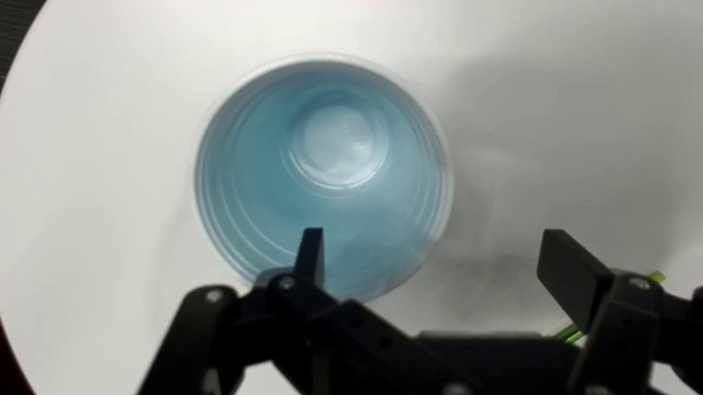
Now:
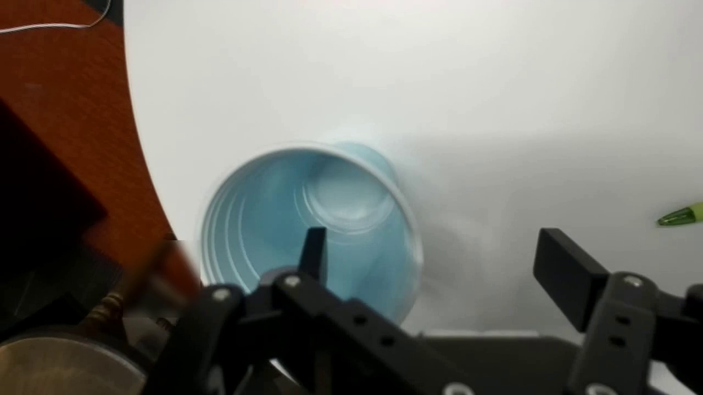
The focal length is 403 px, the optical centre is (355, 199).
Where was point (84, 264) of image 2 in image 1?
out of view
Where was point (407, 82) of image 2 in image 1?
hidden
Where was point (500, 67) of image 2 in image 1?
hidden
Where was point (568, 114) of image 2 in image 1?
hidden
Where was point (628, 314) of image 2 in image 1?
on the gripper
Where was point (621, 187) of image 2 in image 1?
hidden
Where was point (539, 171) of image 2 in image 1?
hidden
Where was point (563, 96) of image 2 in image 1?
hidden
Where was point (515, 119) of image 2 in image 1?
hidden
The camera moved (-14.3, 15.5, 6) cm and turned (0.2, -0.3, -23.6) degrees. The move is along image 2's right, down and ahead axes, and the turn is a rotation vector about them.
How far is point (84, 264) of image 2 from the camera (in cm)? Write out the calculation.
Match in image 1: out of view, so can't triangulate
Estimated depth: about 118.9 cm
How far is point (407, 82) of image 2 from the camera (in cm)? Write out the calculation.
Match in image 1: hidden, so can't triangulate
Estimated depth: about 25.0 cm
